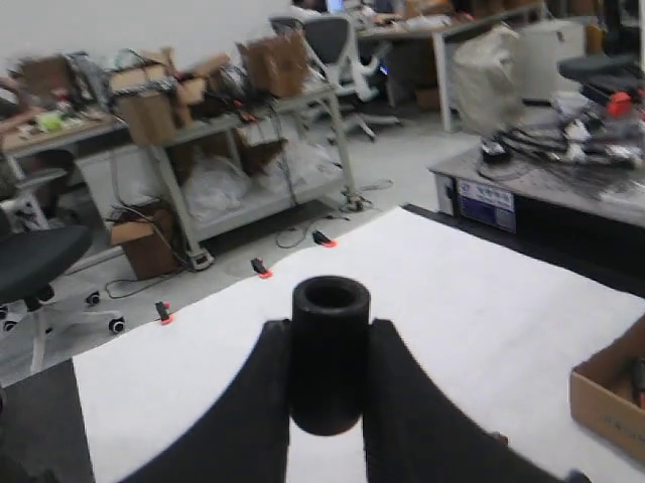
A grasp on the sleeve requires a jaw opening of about 18 millimetres.
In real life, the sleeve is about 37 millimetres long.
